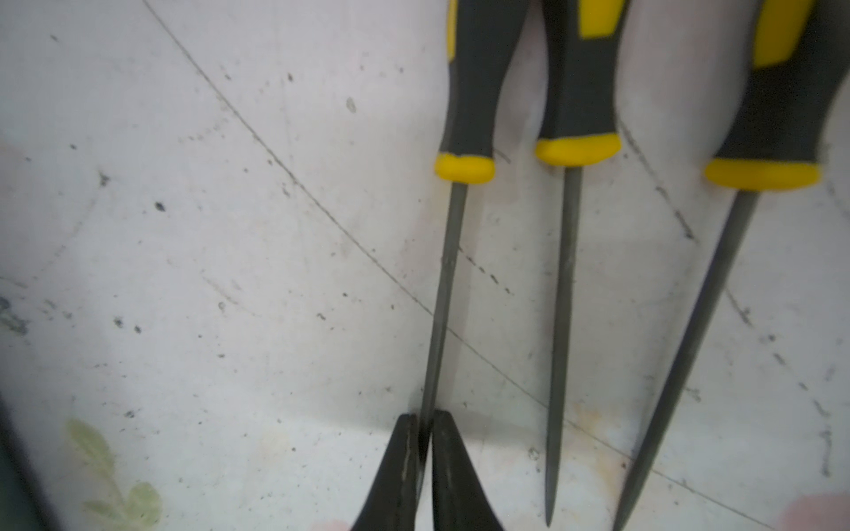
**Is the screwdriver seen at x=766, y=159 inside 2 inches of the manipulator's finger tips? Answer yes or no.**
no

